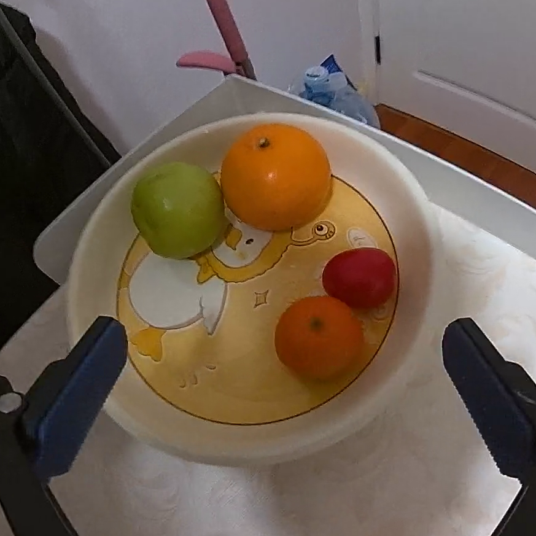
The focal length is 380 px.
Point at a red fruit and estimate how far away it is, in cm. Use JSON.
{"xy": [361, 277], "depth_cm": 16.6}
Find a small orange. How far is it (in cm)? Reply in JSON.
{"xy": [319, 337], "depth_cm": 14.8}
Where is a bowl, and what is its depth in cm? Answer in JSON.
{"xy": [416, 190], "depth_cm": 18.2}
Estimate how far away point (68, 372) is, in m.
0.074
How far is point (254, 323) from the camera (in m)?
0.187
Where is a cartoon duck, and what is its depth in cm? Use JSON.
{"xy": [176, 293], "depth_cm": 20.5}
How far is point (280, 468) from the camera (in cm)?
14.6
